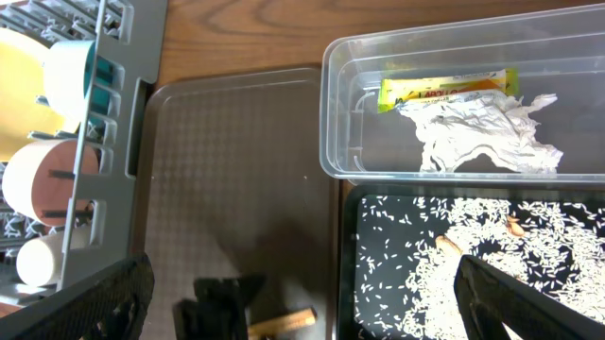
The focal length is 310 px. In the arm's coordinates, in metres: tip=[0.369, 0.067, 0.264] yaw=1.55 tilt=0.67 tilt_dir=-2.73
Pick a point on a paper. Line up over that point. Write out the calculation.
Paper: pixel (471, 126)
Spot straight below the gripper: (375, 239)
Offset right in the image ≈ 0.101 m
Offset up in the image ≈ 0.115 m
Image right, in the arm's axes = (cos(yaw), sin(yaw)) = (cos(1.55), sin(1.55)) = (0.021, 1.000)
Image up, in the arm's axes = (-sin(yaw), cos(yaw)) = (-1.000, 0.021)
Move = offset right × image right + offset up × image up = 0.101 × (0.021, 1.000) + 0.115 × (-1.000, 0.021) = (-0.113, 0.103) m
Target = tip + move = (0.369, 0.067) + (-0.113, 0.103) = (0.256, 0.170) m
Distance to move = √((-0.113)² + 0.103²) = 0.153 m
Lined up before moving (within 0.02 m)? 0.153 ≥ 0.02, so no
